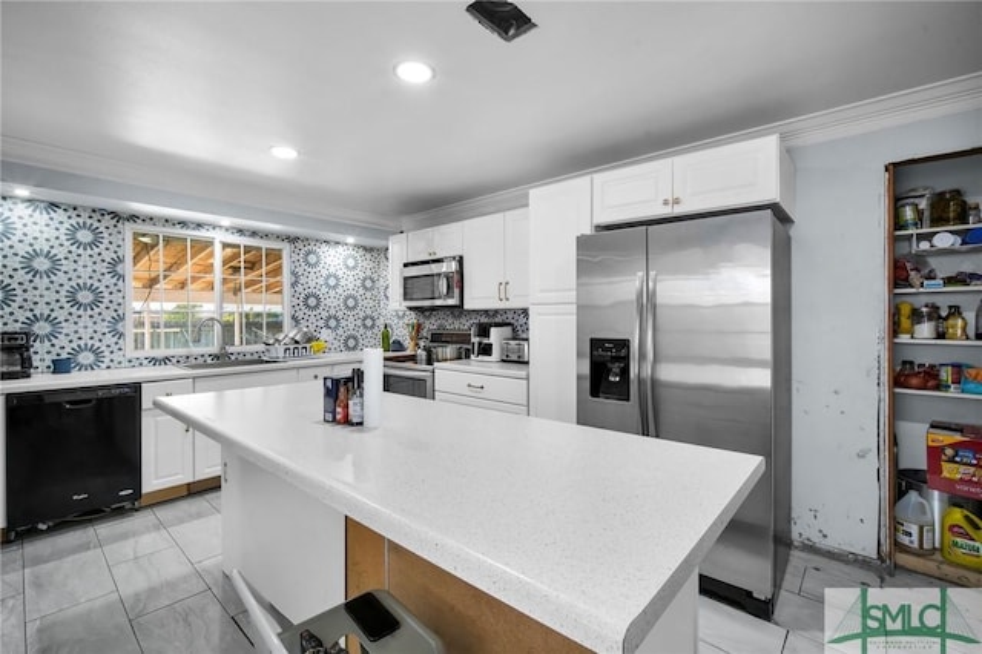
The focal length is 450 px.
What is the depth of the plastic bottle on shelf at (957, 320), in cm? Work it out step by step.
Edge pixels: (955, 304), (955, 340)
Physical size ≈ 17.2 cm
Size in pixels = 340 - 304 = 36 px
Depth = focal length × physical size / size in pixels = 450 × 17.2 / 36 = 215.0 cm
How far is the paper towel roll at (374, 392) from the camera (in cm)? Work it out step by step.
Edge pixels: (373, 347), (373, 428)
Physical size ≈ 26.0 cm
Size in pixels = 428 - 347 = 81 px
Depth = focal length × physical size / size in pixels = 450 × 26.0 / 81 = 144.4 cm
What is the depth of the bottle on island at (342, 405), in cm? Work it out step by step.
Edge pixels: (342, 381), (341, 424)
Physical size ≈ 14.5 cm
Size in pixels = √((342 - 341)² + (424 - 381)²) = 43 px
Depth = focal length × physical size / size in pixels = 450 × 14.5 / 43 = 151.7 cm
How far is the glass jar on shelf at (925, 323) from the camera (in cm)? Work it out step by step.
Edge pixels: (926, 303), (926, 339)
Physical size ≈ 18.0 cm
Size in pixels = 339 - 303 = 36 px
Depth = focal length × physical size / size in pixels = 450 × 18.0 / 36 = 225.0 cm
